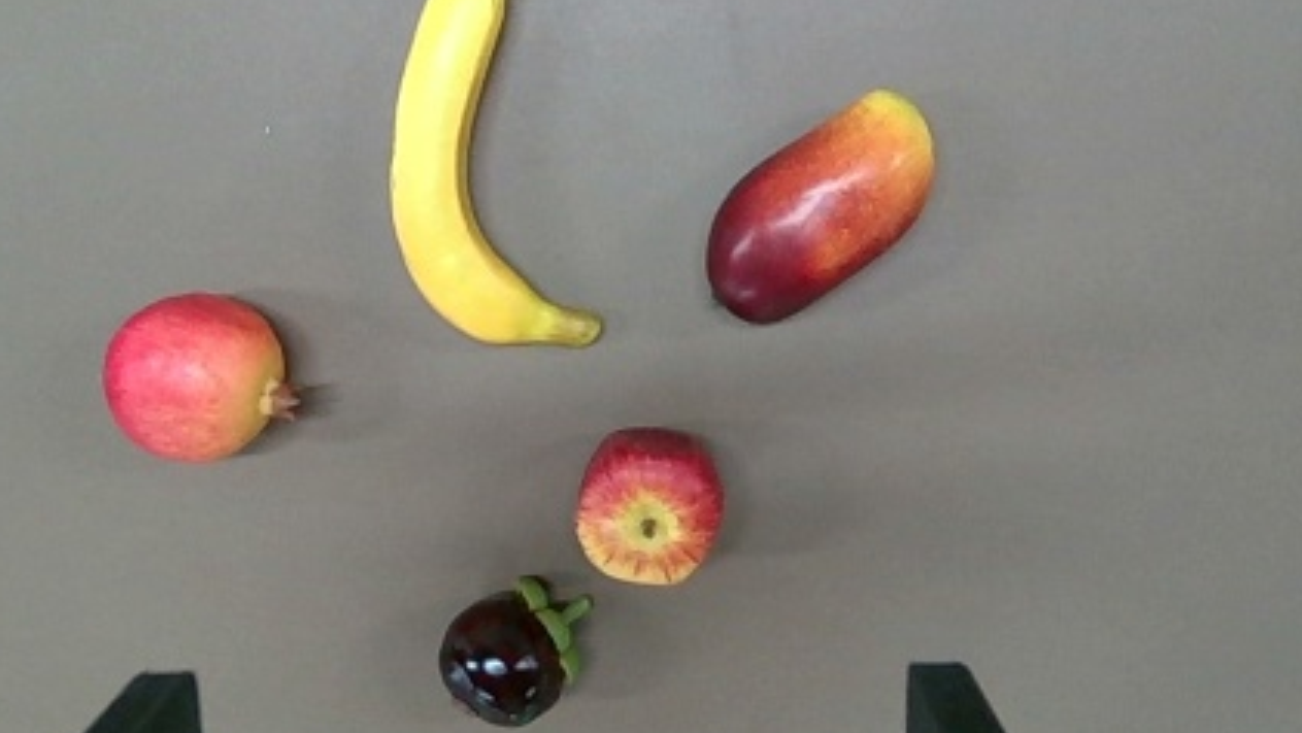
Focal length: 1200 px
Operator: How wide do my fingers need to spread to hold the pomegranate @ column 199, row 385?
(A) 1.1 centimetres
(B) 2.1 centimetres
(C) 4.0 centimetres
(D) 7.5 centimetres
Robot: D
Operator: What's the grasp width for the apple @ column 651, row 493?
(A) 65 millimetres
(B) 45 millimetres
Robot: A
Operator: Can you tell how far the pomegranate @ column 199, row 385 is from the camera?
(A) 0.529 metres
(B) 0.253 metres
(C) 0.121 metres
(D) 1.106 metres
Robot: A
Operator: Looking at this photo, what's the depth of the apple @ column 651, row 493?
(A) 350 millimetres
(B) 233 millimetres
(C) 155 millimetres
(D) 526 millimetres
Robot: D
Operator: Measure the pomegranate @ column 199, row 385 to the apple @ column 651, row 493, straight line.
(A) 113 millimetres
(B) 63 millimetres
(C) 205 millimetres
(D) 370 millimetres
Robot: C
